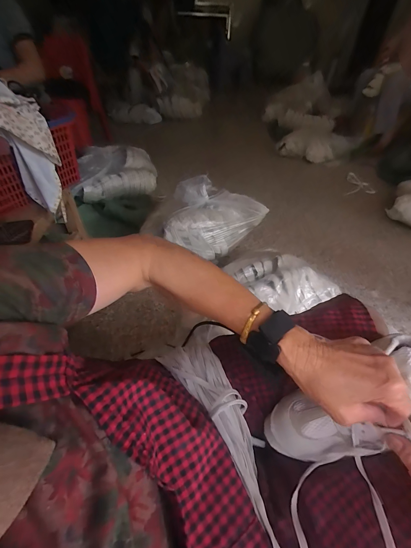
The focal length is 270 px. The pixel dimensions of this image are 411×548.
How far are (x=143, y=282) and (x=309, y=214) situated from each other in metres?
1.276

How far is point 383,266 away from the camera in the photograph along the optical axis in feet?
3.712

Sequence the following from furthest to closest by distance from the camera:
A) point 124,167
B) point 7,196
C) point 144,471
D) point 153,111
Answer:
point 153,111 → point 124,167 → point 7,196 → point 144,471

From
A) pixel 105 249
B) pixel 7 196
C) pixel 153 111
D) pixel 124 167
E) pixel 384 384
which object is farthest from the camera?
pixel 153 111

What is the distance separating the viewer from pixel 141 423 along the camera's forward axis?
0.824ft

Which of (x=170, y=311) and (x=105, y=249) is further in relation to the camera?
(x=170, y=311)

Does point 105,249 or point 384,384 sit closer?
point 384,384

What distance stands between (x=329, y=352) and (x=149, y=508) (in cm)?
20.9

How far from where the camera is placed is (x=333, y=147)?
70.98 inches

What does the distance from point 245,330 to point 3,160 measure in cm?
58.6

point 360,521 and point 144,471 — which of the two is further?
point 360,521

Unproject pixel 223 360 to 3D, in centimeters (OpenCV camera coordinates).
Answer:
(2.8, 13.2, 41.4)

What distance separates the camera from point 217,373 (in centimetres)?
40.0

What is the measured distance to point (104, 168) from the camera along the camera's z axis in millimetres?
1211

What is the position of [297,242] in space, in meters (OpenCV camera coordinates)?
(0.424, -0.145, 1.244)

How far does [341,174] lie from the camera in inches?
67.32

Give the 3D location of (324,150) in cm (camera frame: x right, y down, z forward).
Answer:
(79.6, -82.2, 181.1)

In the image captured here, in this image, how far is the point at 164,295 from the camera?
3.174ft

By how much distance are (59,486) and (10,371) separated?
0.081 metres

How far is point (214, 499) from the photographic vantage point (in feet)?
0.867

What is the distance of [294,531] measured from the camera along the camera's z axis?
0.273 metres

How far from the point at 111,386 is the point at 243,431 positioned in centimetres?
20.5

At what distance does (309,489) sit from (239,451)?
83 mm
